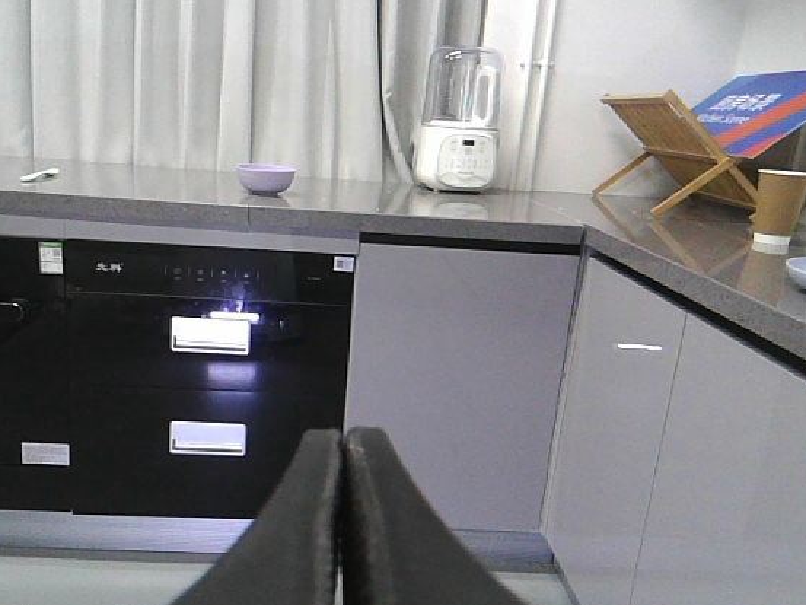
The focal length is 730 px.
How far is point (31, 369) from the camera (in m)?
1.54
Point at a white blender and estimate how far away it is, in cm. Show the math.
Location: (461, 120)
Opposite edges: (452, 189), (459, 46)
Span in the image = √((459 - 452)² + (189 - 46)²) = 143 px
True span ≈ 33.5 cm
Depth = focal length · true span / span in the image = 730 · 33.5 / 143 = 171.0 cm
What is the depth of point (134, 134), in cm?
202.2
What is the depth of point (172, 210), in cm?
144.3
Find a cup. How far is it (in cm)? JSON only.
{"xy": [780, 207], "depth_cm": 118.8}
